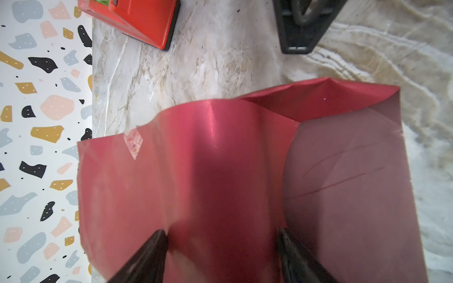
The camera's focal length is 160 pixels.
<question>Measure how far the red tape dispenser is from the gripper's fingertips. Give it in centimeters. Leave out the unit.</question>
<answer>22.9</answer>
